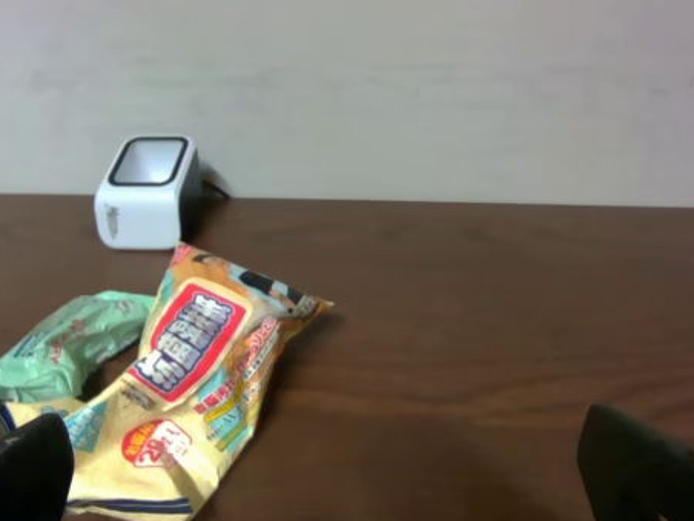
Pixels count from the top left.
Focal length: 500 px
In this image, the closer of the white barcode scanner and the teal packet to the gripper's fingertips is the teal packet.
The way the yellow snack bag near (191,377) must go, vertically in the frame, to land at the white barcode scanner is up.
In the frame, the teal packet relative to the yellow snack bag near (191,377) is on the left.
